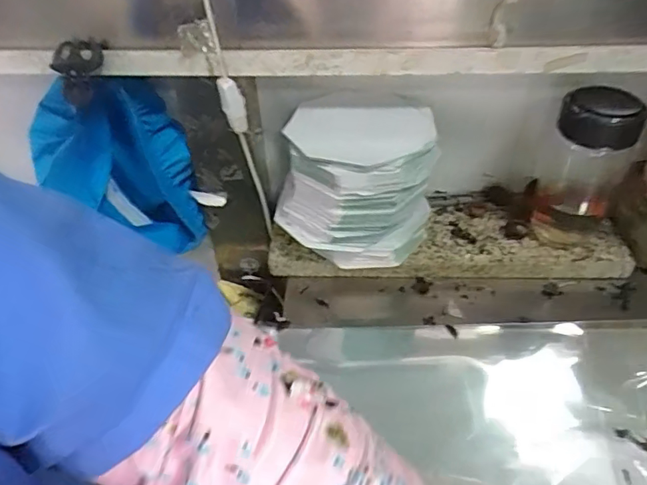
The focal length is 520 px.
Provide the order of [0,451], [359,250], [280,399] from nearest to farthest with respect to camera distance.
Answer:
1. [0,451]
2. [280,399]
3. [359,250]

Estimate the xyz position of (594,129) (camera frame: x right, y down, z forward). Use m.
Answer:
(0.307, -0.128, 0.585)

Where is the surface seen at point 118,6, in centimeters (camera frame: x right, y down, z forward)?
(-23.1, -26.5, 58.9)

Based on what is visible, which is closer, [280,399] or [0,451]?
[0,451]

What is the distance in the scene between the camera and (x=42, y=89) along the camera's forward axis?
24.28 inches

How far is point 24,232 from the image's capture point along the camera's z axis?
17.9 cm

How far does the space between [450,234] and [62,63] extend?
0.491 m

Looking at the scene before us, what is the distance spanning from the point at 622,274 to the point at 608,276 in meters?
0.019

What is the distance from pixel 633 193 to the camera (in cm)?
69.6

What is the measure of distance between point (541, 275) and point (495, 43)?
28.0 cm

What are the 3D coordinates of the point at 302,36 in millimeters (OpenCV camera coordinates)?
(-22, -227, 574)

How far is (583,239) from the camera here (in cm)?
64.1

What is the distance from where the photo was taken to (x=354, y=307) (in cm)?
65.6

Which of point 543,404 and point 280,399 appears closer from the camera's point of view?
point 280,399

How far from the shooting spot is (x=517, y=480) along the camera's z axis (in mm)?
531

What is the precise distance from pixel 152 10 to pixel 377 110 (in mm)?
275

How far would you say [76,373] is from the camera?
181 mm

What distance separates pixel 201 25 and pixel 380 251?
31.9cm

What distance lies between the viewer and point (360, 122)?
59.2 cm

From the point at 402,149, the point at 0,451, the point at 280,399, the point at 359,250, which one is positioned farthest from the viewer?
the point at 359,250

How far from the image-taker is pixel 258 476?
0.703ft

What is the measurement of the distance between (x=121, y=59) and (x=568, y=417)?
62.3 centimetres
